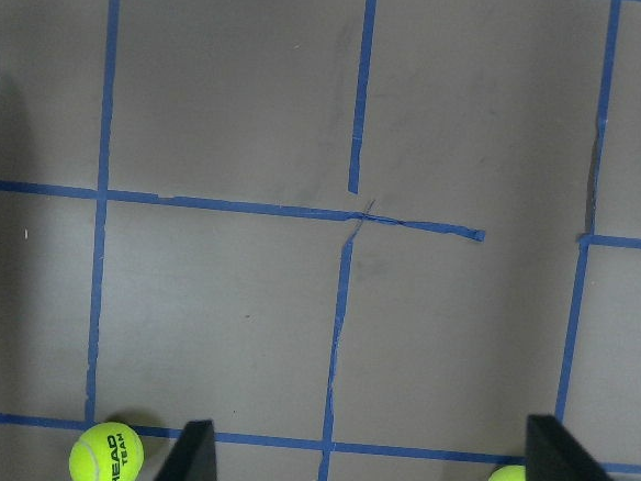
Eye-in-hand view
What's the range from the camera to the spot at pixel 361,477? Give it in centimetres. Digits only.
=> 53.0
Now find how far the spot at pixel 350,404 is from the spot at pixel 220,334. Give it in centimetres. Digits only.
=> 15.2
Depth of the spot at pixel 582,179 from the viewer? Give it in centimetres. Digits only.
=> 50.1
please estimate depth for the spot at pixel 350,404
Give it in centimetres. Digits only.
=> 52.3
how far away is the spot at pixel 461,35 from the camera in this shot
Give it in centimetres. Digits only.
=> 48.7
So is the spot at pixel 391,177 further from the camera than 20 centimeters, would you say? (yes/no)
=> yes
